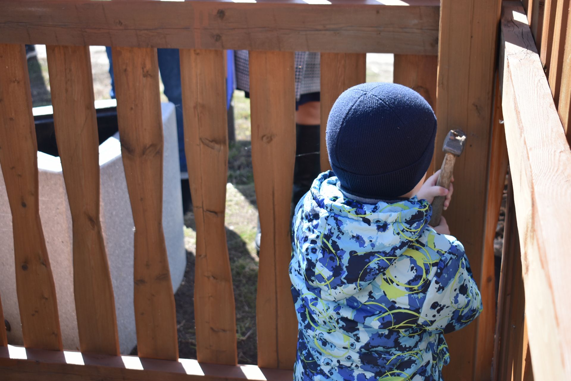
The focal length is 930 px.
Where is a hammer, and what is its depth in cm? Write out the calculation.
Location: (446, 169)
Endpoints: (433, 225), (458, 129)
Span in pixels = sqrt((458 - 433)^2 + (225 - 129)^2) = 99 px
Actual span ≈ 18.6 cm
Depth = focal length * actual span / span in pixels = 930 * 18.6 / 99 = 174.7 cm
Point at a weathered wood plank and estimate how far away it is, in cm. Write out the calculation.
Location: (274, 202)
Endpoints: (270, 53), (277, 366)
Span in pixels = sqrt((277 - 270)^2 + (366 - 53)^2) = 313 px
Actual span ≈ 65.3 cm
Depth = focal length * actual span / span in pixels = 930 * 65.3 / 313 = 194.0 cm
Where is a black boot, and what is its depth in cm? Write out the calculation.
Location: (305, 159)
Endpoints: (294, 208), (310, 125)
Span in pixels = sqrt((310 - 294)^2 + (208 - 125)^2) = 85 px
Actual span ≈ 24.8 cm
Depth = focal length * actual span / span in pixels = 930 * 24.8 / 85 = 271.3 cm
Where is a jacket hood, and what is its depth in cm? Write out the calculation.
Location: (356, 235)
Endpoints: (306, 254), (430, 210)
Span in pixels = sqrt((430 - 306)^2 + (254 - 210)^2) = 132 px
Actual span ≈ 22.5 cm
Depth = focal length * actual span / span in pixels = 930 * 22.5 / 132 = 158.5 cm
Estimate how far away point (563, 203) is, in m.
1.246
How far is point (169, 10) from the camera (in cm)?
181.9
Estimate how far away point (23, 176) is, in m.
2.009
